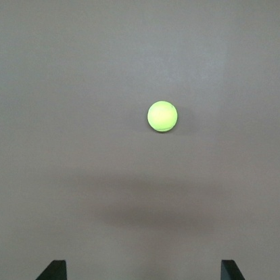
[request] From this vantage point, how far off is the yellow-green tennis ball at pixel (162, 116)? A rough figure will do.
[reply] Approx. 0.56 m.
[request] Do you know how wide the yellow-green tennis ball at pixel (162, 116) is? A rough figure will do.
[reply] Approx. 0.07 m.
